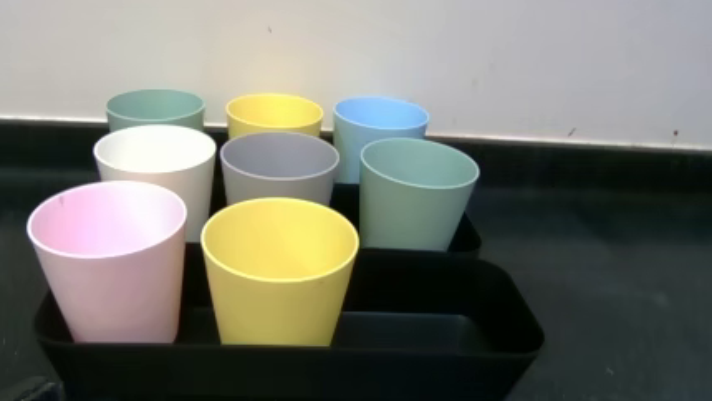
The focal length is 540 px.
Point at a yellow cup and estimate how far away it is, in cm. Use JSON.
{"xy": [279, 244], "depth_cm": 29.2}
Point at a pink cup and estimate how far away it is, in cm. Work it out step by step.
Position in the image: (106, 229)
Opposite edges: (102, 339), (108, 182)
Size in the image = √((108 - 102)² + (339 - 182)²) = 157 px
Physical size ≈ 8.2 cm
Distance = focal length × physical size / size in the image = 540 × 8.2 / 157 = 28.2 cm
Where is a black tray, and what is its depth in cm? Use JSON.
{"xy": [393, 363], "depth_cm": 26.0}
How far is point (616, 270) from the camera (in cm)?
40.5
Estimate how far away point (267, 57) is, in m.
0.44
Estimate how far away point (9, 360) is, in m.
0.30
